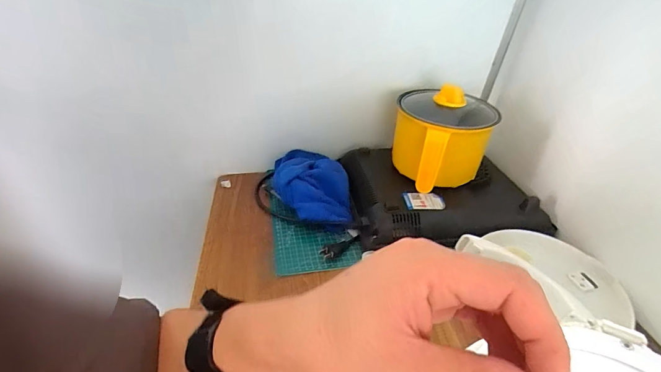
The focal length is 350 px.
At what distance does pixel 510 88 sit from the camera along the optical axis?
727 mm

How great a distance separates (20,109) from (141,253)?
38.4cm

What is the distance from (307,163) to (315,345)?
501mm

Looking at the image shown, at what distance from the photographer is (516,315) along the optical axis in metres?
0.142

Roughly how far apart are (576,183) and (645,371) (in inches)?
17.02

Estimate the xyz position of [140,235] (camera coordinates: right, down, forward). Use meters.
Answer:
(-0.446, 0.116, 0.829)

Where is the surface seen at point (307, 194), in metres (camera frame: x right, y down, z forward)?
(-0.039, 0.015, 0.612)

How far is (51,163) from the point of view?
2.317ft

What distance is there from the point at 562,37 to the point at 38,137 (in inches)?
38.16

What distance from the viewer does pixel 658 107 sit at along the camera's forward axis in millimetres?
537

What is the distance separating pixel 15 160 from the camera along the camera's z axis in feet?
2.218

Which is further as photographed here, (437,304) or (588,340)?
(588,340)

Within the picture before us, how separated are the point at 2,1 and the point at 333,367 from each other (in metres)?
0.531

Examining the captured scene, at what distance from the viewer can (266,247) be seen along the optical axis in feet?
1.898

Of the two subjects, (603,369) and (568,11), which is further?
(568,11)

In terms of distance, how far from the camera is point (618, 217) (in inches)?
22.14

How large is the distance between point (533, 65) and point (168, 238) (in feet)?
2.848

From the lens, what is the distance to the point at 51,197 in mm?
766

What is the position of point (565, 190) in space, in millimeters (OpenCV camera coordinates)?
(394, 8, 592)

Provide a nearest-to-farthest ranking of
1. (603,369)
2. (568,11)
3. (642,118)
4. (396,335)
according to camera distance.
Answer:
(396,335)
(603,369)
(642,118)
(568,11)

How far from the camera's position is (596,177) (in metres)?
0.569

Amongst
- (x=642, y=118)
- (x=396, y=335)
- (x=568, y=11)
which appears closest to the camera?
(x=396, y=335)

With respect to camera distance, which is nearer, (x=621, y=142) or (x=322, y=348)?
(x=322, y=348)
